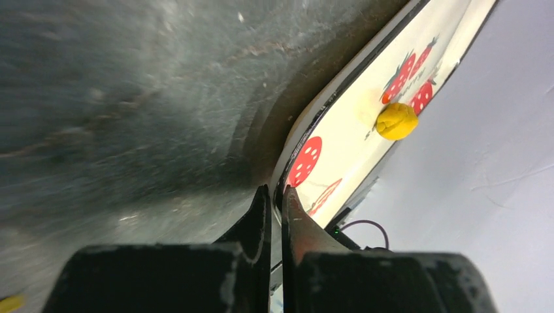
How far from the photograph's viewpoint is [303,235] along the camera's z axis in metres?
0.084

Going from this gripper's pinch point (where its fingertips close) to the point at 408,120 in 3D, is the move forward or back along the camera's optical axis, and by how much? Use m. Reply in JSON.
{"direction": "forward", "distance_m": 0.106}

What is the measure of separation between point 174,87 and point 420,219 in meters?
0.764

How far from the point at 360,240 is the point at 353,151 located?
2.079 ft

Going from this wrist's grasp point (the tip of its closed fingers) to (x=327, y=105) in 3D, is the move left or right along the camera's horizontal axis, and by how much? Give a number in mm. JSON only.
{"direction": "right", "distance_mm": 24}

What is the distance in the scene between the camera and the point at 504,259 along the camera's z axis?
62.7cm

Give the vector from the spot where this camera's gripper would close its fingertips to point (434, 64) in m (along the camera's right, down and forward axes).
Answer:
(0.167, -0.119, 0.153)

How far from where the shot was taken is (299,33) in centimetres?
9.8

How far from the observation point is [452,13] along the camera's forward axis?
0.237 m

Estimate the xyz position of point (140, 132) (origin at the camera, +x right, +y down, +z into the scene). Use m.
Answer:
(-0.036, -0.007, 0.072)

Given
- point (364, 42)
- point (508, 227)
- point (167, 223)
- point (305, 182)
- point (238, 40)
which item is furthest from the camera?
point (508, 227)

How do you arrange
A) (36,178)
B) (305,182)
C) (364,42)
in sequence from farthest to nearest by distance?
(305,182) → (364,42) → (36,178)

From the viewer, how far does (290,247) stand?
7.5 cm

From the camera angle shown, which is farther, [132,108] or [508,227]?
[508,227]

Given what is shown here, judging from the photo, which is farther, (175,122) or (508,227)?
(508,227)

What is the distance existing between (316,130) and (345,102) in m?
0.028

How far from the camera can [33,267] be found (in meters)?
0.071

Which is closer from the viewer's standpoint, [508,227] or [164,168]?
[164,168]

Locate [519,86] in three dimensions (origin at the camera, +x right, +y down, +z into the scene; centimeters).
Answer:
(46.9, -14.2, 55.4)

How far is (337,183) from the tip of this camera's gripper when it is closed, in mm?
141

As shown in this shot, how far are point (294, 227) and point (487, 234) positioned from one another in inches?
28.73

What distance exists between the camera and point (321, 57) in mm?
120

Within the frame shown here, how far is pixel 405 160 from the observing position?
0.703 metres

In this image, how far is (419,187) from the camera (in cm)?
69.8

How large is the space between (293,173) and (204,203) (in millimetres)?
61

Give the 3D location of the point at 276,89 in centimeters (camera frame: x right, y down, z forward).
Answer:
(-0.2, -2.6, 10.9)

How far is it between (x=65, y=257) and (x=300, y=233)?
0.066 metres
